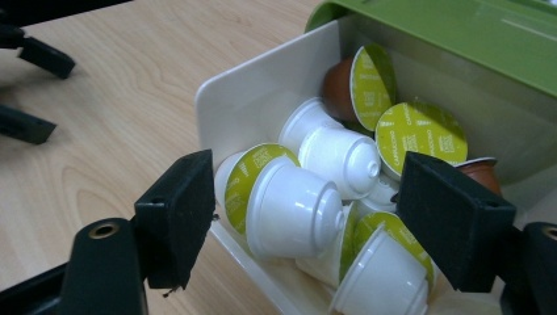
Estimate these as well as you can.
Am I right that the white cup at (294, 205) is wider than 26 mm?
yes

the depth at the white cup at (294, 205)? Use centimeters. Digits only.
12.5

